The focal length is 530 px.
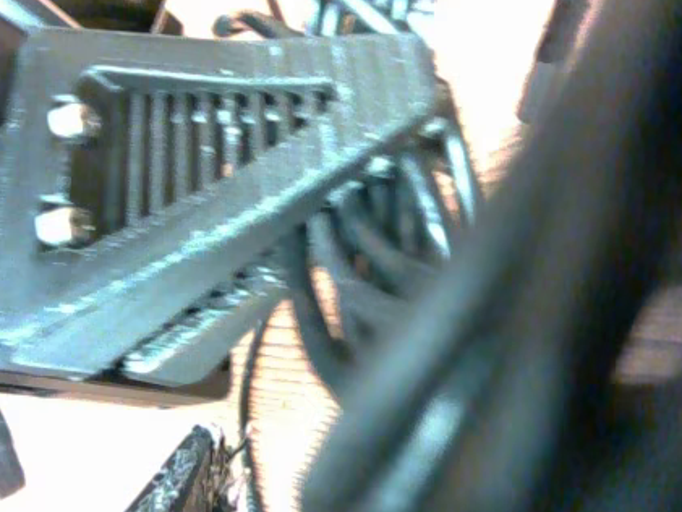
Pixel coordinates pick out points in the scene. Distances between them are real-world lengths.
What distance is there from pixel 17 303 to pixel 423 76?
70 mm

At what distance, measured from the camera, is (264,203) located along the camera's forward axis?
78 millimetres

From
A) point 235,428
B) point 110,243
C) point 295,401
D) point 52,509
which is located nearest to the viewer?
point 110,243

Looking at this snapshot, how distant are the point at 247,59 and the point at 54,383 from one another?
0.067 metres

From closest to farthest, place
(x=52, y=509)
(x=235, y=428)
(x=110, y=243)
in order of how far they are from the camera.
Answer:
(x=110, y=243) → (x=235, y=428) → (x=52, y=509)

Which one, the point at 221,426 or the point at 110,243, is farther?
the point at 221,426

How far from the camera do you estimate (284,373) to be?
0.868 ft

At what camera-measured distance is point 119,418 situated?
0.365 meters

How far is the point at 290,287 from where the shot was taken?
0.098 m

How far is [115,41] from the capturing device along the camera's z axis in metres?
0.094

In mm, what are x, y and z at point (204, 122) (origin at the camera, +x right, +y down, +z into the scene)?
(-25, -24, 94)

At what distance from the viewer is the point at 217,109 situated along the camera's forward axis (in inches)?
3.67

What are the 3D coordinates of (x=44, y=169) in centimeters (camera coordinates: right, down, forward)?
(-5.0, -1.5, 8.5)

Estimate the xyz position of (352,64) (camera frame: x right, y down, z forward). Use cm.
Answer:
(0.2, -3.0, 8.4)

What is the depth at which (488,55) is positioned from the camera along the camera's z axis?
0.746 ft

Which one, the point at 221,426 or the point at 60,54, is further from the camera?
the point at 221,426

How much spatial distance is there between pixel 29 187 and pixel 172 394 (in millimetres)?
53

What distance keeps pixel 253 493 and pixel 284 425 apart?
0.130 ft

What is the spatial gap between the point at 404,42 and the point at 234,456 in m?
0.249

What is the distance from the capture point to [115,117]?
0.094 m

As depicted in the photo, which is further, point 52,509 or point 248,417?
point 52,509

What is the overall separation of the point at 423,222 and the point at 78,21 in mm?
104

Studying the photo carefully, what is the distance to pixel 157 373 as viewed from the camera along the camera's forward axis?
0.102 metres
